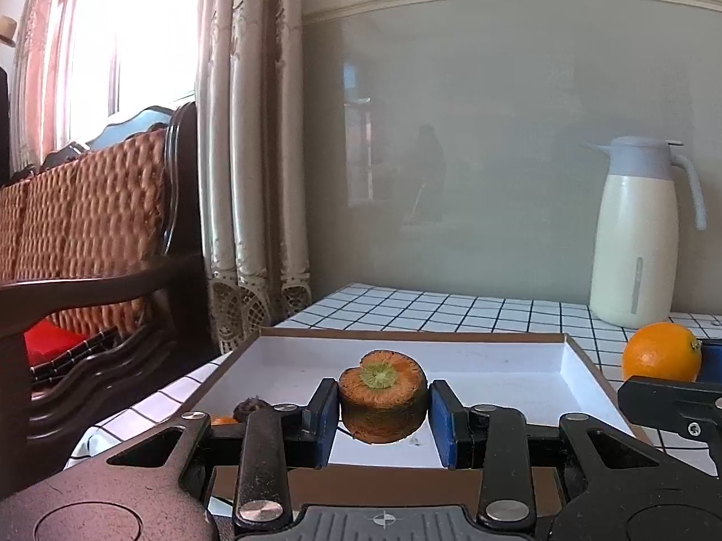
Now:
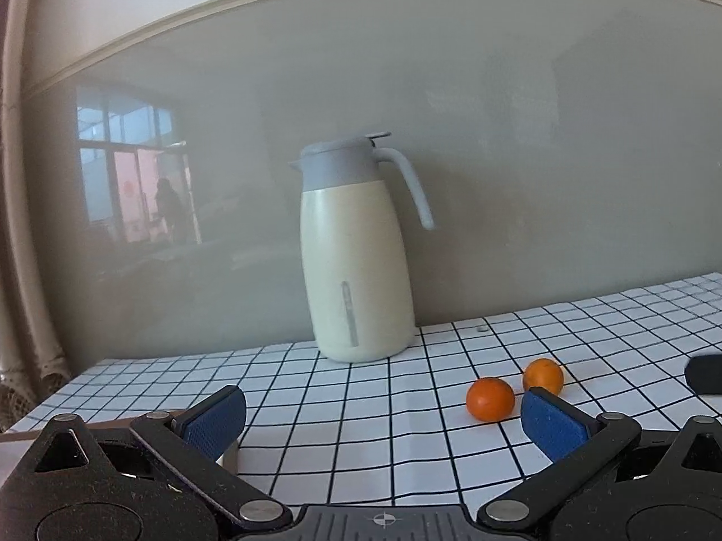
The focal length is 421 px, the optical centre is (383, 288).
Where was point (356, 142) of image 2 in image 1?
[661, 145]
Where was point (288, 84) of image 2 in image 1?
[590, 76]
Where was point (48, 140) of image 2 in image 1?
[326, 68]
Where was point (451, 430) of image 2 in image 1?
hidden
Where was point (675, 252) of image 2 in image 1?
out of view
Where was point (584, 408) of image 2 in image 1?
out of view
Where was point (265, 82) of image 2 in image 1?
[570, 69]
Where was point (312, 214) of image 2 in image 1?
[617, 195]
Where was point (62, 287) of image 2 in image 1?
[323, 207]
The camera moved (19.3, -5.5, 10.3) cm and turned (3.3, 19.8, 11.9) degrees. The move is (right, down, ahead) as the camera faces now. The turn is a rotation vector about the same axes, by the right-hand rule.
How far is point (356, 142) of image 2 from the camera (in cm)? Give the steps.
Same point in image 1: (661, 145)
Lens distortion: too large to triangulate
Estimated depth: about 47.5 cm
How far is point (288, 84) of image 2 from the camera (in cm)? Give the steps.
Same point in image 1: (590, 76)
Lens distortion: too large to triangulate
Estimated depth: about 55.8 cm
